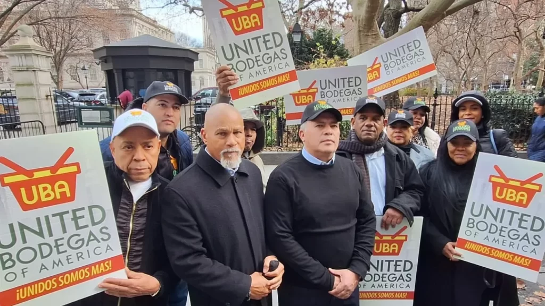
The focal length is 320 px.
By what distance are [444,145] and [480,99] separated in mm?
786

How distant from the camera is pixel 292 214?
2102 millimetres

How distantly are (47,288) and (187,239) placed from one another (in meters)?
0.66

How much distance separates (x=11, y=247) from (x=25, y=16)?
25.4 metres

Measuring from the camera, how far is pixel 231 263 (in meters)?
1.86

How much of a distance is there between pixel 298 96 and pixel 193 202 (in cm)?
249

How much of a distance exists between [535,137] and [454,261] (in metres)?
4.86

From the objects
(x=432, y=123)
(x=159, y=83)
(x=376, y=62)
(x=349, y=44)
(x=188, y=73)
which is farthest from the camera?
(x=349, y=44)

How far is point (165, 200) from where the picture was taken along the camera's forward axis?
1.80m

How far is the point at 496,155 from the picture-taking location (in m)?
2.16

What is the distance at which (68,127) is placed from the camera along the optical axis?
1269cm

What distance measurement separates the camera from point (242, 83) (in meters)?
2.60

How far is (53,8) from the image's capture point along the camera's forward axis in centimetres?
2033

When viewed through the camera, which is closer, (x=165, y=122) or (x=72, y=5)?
(x=165, y=122)

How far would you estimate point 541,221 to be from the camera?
2.11 metres

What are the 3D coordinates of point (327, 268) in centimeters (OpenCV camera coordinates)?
(36, 76, 213)

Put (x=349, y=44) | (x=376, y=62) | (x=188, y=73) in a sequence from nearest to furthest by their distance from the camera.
(x=376, y=62)
(x=188, y=73)
(x=349, y=44)

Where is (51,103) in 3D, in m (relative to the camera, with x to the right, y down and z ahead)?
(-7.64, -1.72, 11.21)

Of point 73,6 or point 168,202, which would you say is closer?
point 168,202

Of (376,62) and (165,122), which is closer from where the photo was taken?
(165,122)

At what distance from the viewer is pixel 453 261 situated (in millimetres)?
2465

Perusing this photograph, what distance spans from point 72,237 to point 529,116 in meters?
10.5

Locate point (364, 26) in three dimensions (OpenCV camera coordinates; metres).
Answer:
(2.46, -3.38, 8.66)
